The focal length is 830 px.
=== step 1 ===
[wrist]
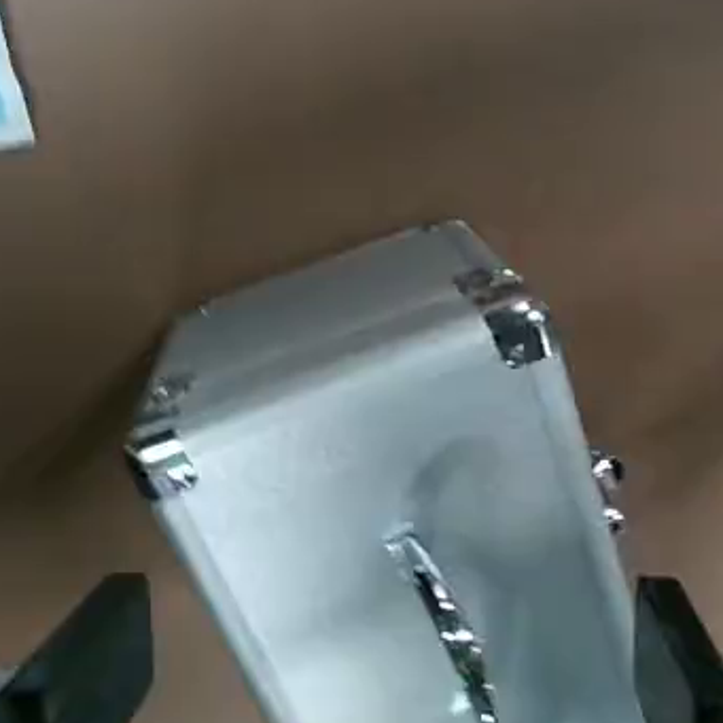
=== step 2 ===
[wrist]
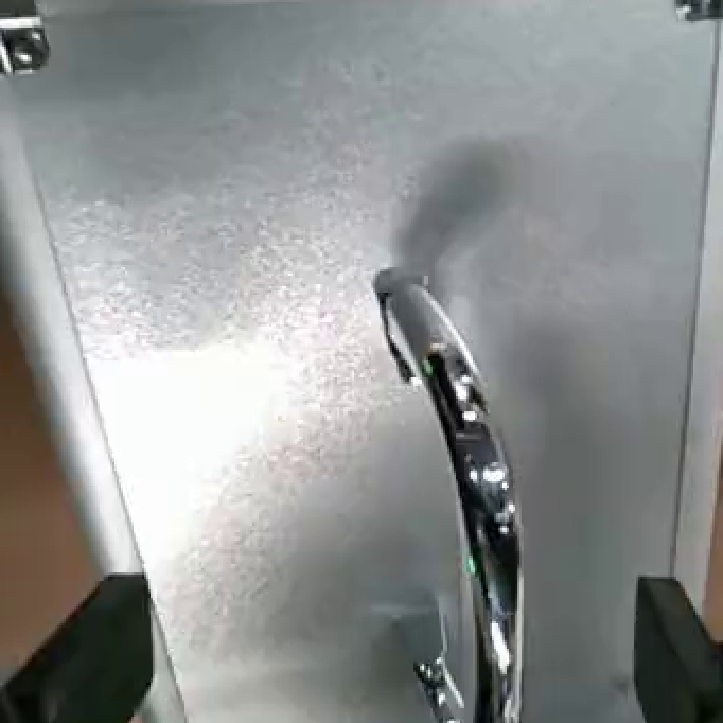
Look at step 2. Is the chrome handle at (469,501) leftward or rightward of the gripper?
right

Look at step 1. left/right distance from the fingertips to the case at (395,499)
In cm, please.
left 1.1

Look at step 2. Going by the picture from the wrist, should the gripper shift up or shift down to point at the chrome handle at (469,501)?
up

